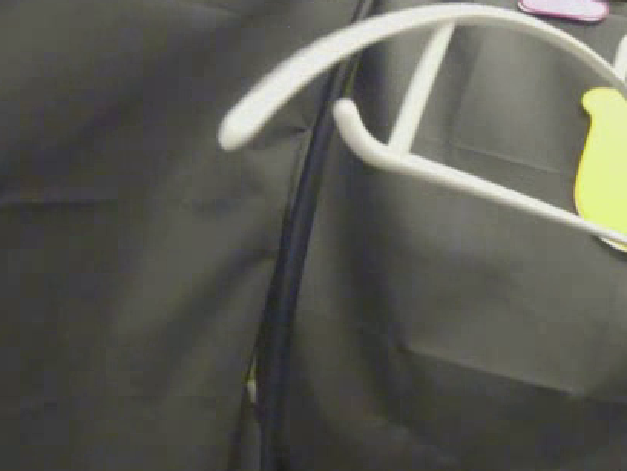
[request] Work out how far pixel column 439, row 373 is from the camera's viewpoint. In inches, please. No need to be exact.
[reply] 31 in.
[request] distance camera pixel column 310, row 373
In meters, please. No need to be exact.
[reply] 0.97 m.
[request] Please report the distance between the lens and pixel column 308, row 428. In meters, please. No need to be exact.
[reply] 0.98 m.
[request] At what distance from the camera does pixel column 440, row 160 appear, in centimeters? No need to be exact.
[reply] 87 cm.
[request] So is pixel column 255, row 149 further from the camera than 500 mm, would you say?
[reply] Yep.
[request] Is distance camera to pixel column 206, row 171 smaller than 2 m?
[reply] Yep.
